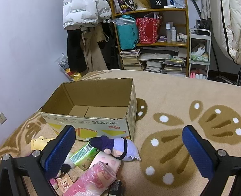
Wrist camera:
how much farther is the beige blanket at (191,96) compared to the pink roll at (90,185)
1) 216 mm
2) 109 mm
1
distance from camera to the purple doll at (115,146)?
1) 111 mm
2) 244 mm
2
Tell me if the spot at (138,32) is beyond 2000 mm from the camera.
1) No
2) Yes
1
